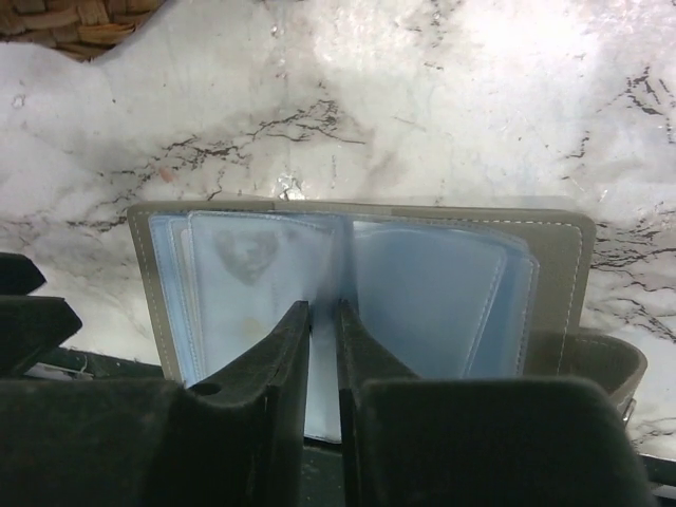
(1) Gripper needs to go left or right to reach the grey card holder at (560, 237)?
Solution: Looks like right.
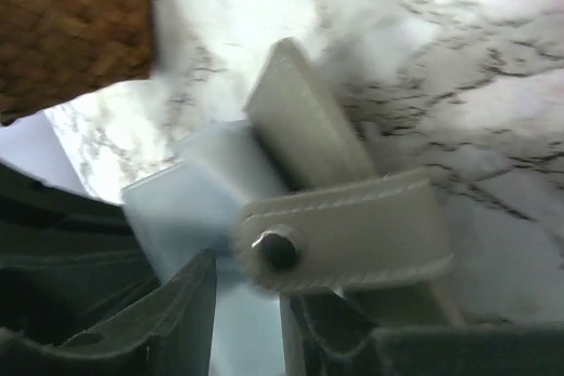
(2) Gripper needs to go left or right to reach the woven tray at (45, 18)?
Solution: Looks like left.
